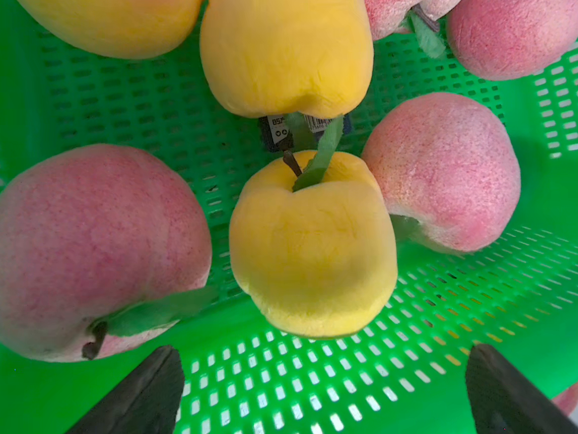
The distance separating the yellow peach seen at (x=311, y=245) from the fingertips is 3.4 centimeters.
